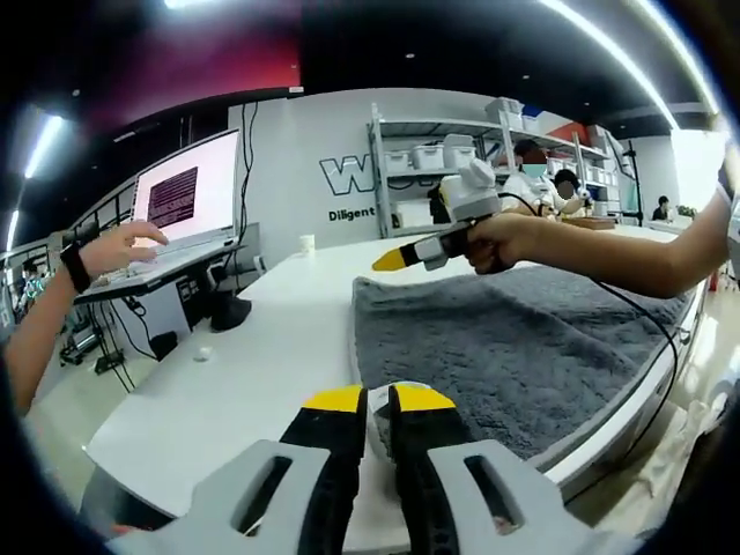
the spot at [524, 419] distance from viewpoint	0.4 feet.
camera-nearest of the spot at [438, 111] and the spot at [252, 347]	The spot at [252, 347].
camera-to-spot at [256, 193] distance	8.0 feet.
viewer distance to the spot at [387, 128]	7.5 feet.
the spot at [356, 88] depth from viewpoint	8.0 feet.
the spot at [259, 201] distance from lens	8.1 feet.
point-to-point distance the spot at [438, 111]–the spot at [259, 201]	8.3 feet.
